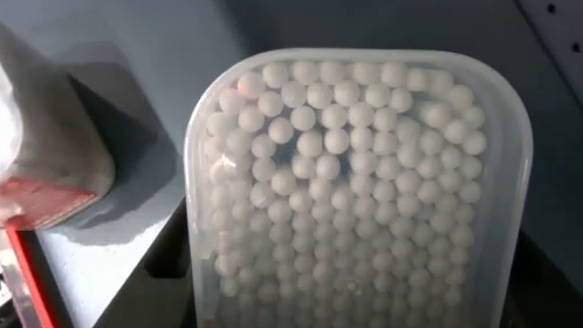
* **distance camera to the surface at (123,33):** 217mm
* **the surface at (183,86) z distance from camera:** 210mm
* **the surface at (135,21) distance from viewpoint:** 219mm
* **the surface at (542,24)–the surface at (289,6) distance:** 134mm
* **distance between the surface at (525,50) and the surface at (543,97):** 27mm
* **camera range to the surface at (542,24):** 201mm
